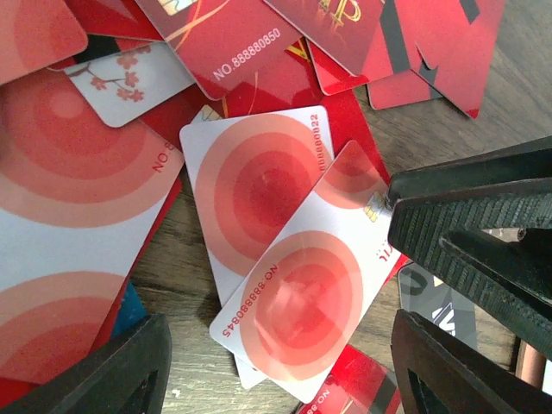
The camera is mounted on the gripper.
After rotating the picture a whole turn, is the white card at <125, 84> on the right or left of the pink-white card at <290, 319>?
Left

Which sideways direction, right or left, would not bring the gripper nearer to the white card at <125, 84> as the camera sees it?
Right

